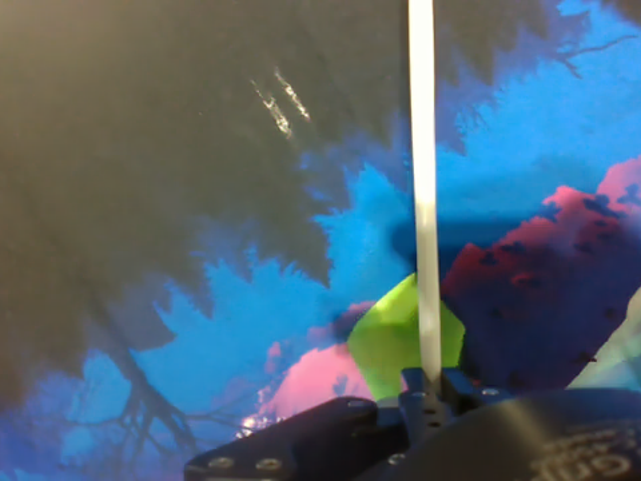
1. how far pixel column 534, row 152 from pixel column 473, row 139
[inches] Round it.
It comes to 2 inches.
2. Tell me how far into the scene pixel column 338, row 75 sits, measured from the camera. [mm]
Looks like 416 millimeters.
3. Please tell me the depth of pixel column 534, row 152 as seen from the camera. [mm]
That's 423 millimeters.
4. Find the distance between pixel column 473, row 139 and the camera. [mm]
Approximately 422 millimeters.
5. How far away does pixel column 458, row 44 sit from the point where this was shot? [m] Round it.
That's 0.41 meters.
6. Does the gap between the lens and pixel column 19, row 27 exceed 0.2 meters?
yes
